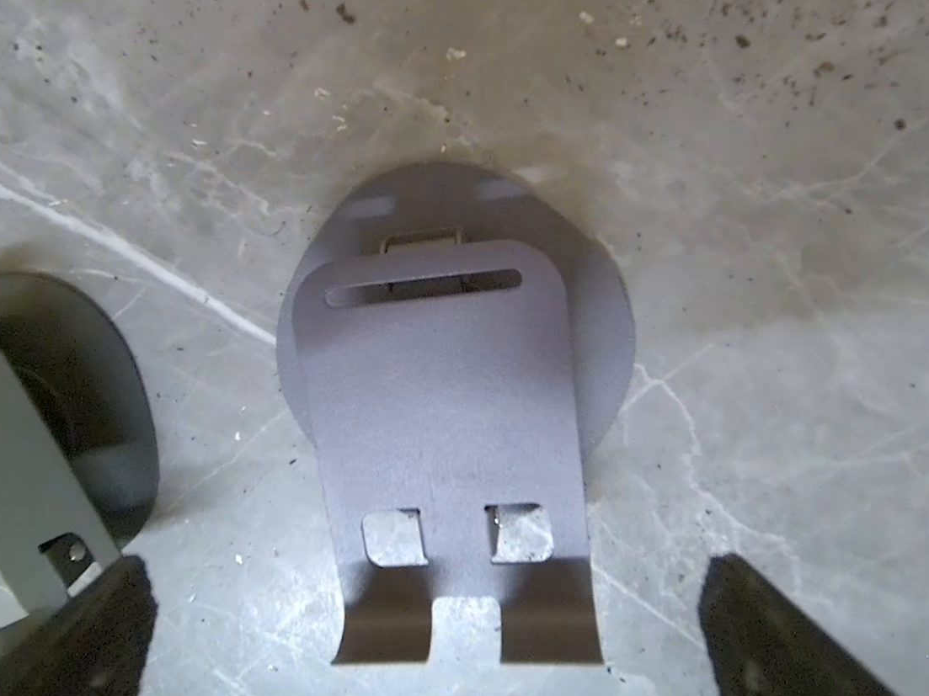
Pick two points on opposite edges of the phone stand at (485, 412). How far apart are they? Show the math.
Real size: about 8.2 cm
Endpoints: (291, 412), (618, 413)
Apparent size = sqrt((618 - 291)^2 + (413 - 412)^2) = 327 px
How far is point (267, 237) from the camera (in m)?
0.143
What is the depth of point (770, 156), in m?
0.123
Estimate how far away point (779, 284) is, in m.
0.127
